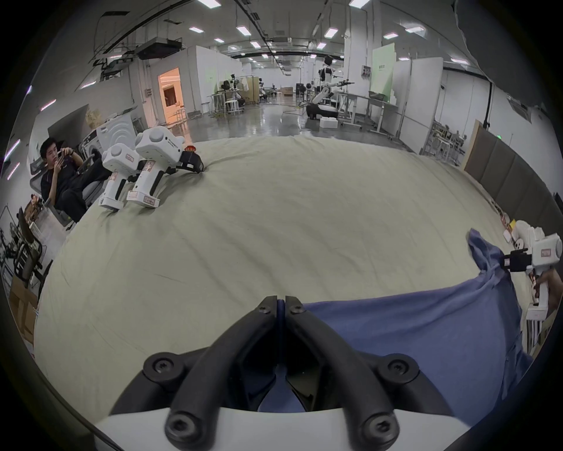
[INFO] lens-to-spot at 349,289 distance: 21 cm
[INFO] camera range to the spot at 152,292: 19 cm
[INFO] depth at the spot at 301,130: 257 cm
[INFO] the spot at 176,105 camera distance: 439 cm
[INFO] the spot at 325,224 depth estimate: 30 cm
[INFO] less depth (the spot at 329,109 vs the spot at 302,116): the spot at 329,109
